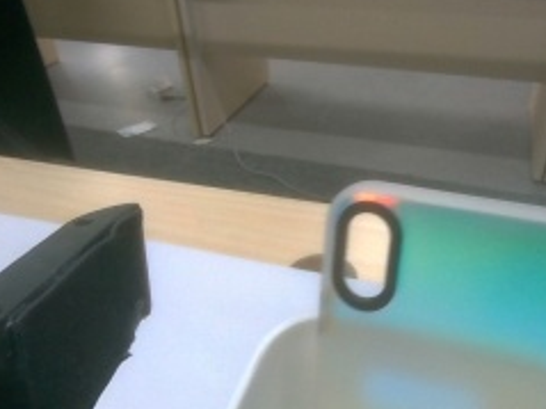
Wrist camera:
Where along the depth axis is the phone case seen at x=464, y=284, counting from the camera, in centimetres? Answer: 13.3
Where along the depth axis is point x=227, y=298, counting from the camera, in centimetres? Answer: 30.5
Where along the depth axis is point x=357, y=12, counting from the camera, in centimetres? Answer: 144.5
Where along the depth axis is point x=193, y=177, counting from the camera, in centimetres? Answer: 168.5
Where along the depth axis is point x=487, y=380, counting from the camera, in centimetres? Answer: 14.1
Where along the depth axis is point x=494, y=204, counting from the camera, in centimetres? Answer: 12.5
